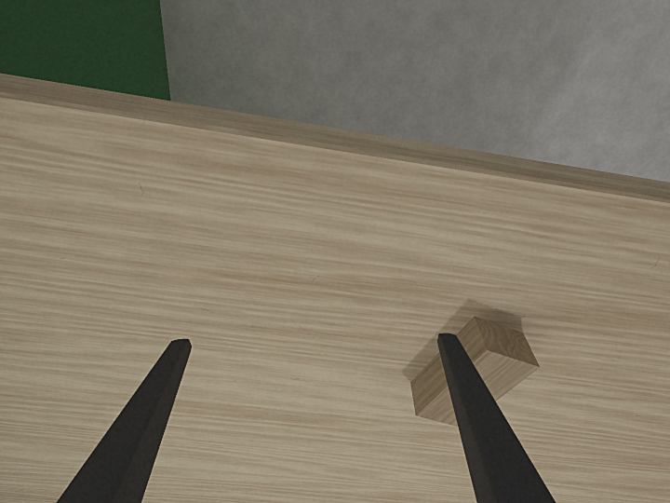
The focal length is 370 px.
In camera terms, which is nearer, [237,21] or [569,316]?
[569,316]

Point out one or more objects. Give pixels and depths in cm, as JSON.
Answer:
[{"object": "block", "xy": [490, 358], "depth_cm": 24.8}]

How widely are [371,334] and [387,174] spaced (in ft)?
0.433

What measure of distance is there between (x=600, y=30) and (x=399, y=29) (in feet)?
1.627

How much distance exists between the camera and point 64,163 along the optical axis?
20.1 centimetres

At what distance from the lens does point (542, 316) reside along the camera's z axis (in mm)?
265

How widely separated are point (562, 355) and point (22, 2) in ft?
2.540

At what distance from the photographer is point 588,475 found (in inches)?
16.54

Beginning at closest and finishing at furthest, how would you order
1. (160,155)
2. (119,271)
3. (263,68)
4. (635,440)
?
(160,155) < (119,271) < (635,440) < (263,68)

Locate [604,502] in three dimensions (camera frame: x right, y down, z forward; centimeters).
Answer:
(33.8, 31.4, 46.6)

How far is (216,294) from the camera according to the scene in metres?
0.259

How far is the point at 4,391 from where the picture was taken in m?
0.340

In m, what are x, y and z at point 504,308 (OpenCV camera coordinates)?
(0.120, 0.040, 0.262)

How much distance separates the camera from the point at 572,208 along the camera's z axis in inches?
8.33

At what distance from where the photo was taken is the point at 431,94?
3.343 ft

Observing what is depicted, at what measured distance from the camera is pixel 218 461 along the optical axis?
0.418 meters

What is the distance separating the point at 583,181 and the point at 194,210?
0.223 metres

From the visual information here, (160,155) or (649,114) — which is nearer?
(160,155)
